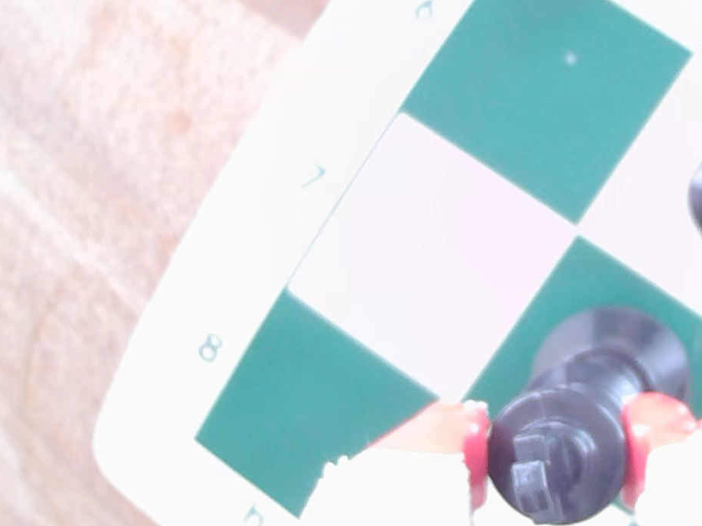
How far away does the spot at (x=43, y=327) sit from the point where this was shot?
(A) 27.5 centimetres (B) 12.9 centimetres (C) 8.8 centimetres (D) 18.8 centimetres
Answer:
D
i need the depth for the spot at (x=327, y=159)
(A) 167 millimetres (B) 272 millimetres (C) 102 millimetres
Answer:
A
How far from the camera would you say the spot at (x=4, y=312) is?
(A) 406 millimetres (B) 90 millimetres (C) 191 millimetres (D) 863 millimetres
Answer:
C
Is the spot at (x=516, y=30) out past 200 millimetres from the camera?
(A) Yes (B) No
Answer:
B
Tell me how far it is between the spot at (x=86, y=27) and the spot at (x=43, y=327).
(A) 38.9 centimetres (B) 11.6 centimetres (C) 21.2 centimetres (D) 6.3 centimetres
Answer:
D
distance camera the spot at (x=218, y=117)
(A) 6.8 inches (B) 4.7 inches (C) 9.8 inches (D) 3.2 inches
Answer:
A
